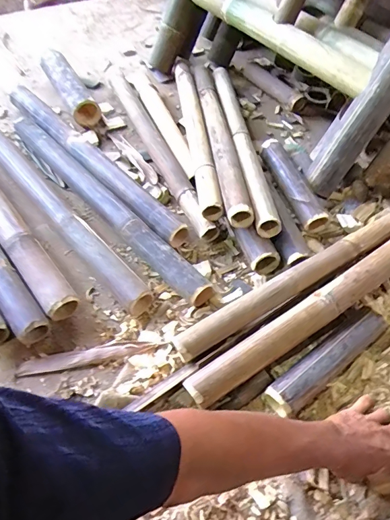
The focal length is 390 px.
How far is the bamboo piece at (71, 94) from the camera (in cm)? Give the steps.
Edges: (47, 51), (95, 126)
Actual size ≈ 24.2 cm
Size in the image = √((95 - 47)² + (126 - 51)²) = 89 px
Distance = focal length · actual size / size in the image = 390 · 24.2 / 89 = 106.0 cm
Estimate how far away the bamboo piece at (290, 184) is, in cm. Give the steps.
Edges: (264, 141), (320, 227)
Actual size ≈ 23.3 cm
Size in the image = √((320 - 264)² + (227 - 141)²) = 103 px
Distance = focal length · actual size / size in the image = 390 · 23.3 / 103 = 88.2 cm
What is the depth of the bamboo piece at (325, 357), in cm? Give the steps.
Edges: (271, 409), (382, 316)
Actual size ≈ 24.5 cm
Size in the image = √((382 - 271)² + (409 - 316)²) = 145 px
Distance = focal length · actual size / size in the image = 390 · 24.5 / 145 = 65.9 cm
